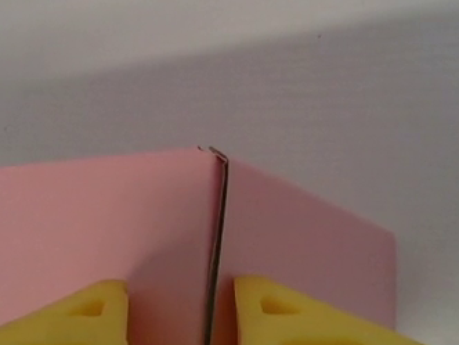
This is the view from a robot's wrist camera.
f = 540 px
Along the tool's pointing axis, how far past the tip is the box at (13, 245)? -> approx. 0.019 m
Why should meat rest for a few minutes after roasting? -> Resting helps the meat hold on to its juices when it is cut.
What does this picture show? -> A close-up of a pink box-like object with a dark gap along its edge, with two yellow gripper fingers in front of it and a pale surface behind.
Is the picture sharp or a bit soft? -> A bit soft and grainy
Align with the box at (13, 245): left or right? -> left
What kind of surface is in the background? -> A plain, pale greyish-white surface
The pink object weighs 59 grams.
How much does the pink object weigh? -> 59 grams
